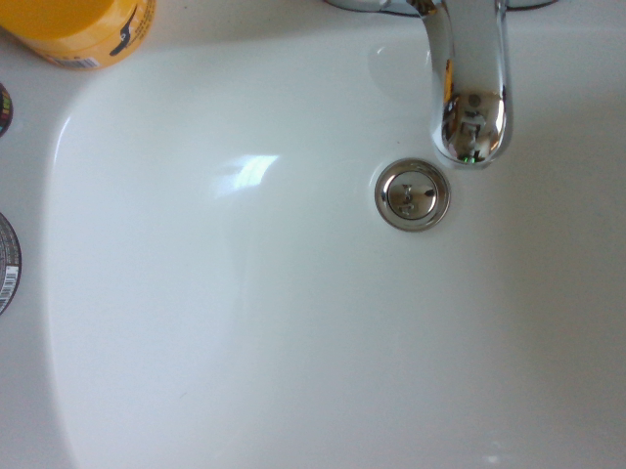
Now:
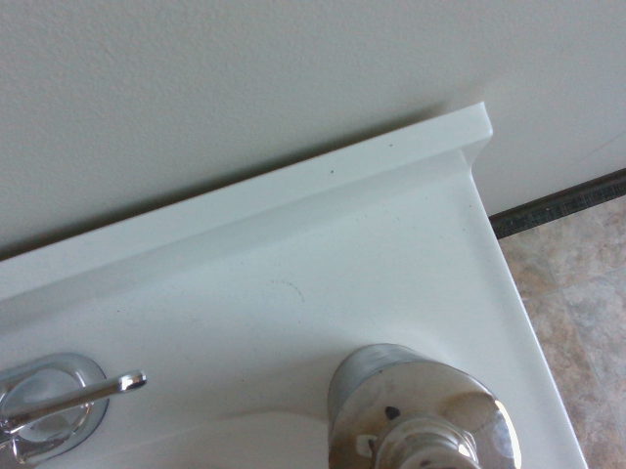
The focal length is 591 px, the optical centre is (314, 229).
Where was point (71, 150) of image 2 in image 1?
out of view
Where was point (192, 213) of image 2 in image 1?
out of view
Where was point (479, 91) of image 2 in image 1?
out of view
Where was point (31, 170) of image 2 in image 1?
out of view
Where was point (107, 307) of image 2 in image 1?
out of view
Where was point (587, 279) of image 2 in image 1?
out of view
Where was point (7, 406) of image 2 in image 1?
out of view
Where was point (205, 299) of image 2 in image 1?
out of view
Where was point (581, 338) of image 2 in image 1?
out of view
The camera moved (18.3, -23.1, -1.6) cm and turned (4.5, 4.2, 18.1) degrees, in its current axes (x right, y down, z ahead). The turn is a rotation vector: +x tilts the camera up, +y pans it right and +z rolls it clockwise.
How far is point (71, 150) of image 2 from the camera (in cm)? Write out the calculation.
Same point in image 1: out of view, so can't triangulate
Estimated depth: about 21.4 cm
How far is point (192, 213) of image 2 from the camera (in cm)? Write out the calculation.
Same point in image 1: out of view, so can't triangulate
Estimated depth: about 28.6 cm
